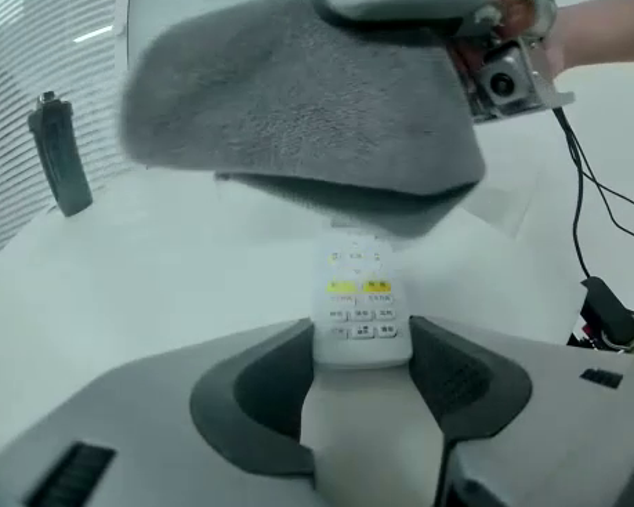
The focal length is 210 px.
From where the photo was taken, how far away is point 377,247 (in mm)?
109

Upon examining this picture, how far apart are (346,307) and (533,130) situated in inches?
24.89

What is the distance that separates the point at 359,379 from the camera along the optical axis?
100mm

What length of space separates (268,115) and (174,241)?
6.73 inches

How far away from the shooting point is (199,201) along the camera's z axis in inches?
10.39

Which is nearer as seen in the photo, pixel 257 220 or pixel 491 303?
pixel 491 303

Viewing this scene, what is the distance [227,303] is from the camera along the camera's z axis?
0.139 m

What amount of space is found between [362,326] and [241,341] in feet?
0.143

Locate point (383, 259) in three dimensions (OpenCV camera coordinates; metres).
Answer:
(0.033, 0.003, 0.100)

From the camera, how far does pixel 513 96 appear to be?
0.260ft

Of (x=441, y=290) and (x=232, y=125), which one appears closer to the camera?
(x=232, y=125)

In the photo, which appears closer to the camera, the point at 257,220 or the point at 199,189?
the point at 257,220

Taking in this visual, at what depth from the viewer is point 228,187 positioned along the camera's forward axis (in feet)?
0.966

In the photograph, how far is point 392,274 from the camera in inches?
3.67

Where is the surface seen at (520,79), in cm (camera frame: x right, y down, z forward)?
(13.3, -11.6, 6.8)

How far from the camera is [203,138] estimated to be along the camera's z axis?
0.092m

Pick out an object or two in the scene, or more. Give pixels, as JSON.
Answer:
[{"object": "table", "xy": [97, 288]}]

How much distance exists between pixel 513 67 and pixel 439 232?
0.154m
